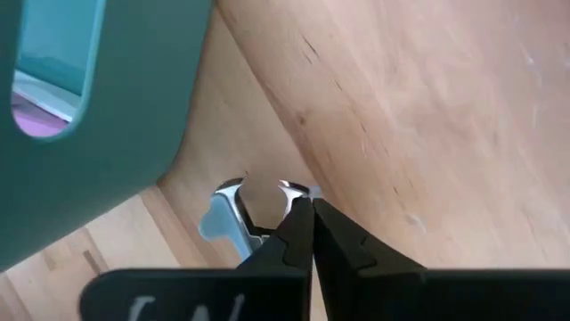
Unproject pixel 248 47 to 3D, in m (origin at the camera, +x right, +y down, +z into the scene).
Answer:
(-0.020, -0.059, 0.147)

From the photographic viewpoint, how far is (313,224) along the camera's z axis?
3.35 inches

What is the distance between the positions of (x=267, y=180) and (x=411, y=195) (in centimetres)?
7.3

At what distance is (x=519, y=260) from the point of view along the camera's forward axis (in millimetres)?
136

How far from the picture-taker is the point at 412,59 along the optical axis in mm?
135

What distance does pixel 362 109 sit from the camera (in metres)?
0.141

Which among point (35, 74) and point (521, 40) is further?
point (35, 74)

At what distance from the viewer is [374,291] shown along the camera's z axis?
2.01 inches

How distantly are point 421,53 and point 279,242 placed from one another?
11.5cm

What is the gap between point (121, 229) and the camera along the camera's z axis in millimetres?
169

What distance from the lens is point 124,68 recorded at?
0.313 ft

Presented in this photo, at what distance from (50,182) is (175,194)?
0.266 feet

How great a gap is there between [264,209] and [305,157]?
36 mm

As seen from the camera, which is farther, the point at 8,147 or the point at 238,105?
the point at 238,105

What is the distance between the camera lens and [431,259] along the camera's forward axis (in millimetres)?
142

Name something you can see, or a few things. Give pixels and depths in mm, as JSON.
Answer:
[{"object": "chrome-and-blue staple remover", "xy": [226, 214], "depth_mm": 144}]

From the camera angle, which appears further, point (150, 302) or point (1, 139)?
point (1, 139)

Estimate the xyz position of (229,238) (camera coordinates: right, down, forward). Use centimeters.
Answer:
(-3.2, 4.1, 15.9)
